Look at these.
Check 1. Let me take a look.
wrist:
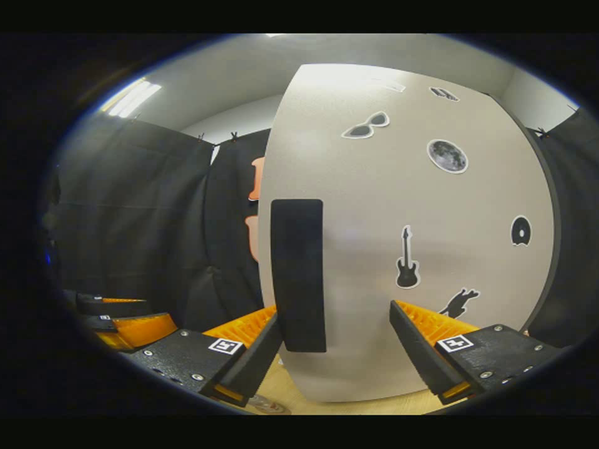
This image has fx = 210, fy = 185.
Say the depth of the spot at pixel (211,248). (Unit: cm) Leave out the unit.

105.5

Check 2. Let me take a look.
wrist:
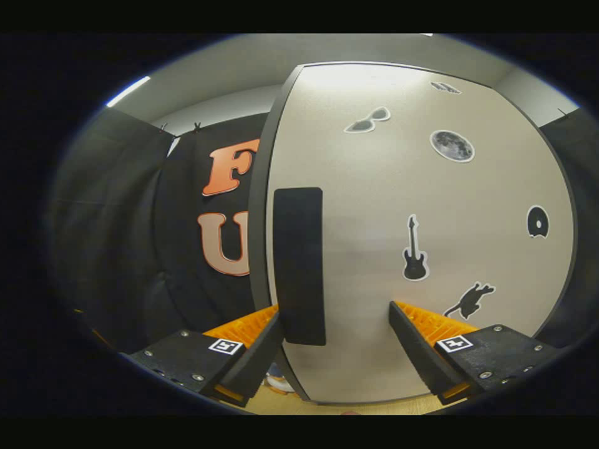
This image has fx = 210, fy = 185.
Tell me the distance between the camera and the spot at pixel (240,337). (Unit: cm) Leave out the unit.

9.0

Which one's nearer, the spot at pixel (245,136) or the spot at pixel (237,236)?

spot at pixel (237,236)

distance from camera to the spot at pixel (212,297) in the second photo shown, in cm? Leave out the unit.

60.8

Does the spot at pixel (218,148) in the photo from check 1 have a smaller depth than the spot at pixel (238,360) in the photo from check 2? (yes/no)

No.

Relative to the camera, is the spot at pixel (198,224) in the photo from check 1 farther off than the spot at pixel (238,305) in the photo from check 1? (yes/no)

Yes.

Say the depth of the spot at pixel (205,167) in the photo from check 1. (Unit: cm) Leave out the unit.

104.7

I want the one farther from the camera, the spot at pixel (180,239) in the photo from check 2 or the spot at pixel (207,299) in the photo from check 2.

spot at pixel (180,239) in the photo from check 2

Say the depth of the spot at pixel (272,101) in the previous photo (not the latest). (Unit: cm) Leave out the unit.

198.0

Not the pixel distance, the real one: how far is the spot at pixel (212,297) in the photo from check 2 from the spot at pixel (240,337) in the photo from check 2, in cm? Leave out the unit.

62.5

